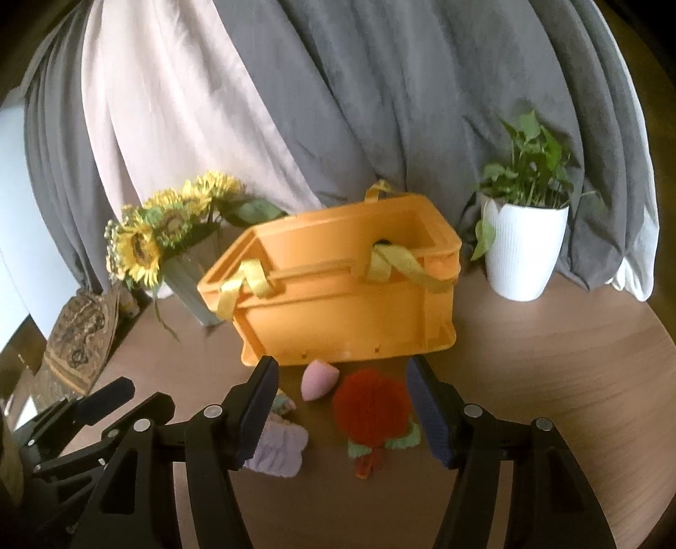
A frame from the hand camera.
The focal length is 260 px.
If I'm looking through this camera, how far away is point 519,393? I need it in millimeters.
220 millimeters.
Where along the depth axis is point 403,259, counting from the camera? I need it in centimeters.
21.1 centimeters.
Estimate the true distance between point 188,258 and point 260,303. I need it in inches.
7.5 inches.
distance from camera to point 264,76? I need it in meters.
0.324 meters.
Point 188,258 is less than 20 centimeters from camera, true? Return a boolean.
False
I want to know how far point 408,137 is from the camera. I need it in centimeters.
34.9 centimeters.
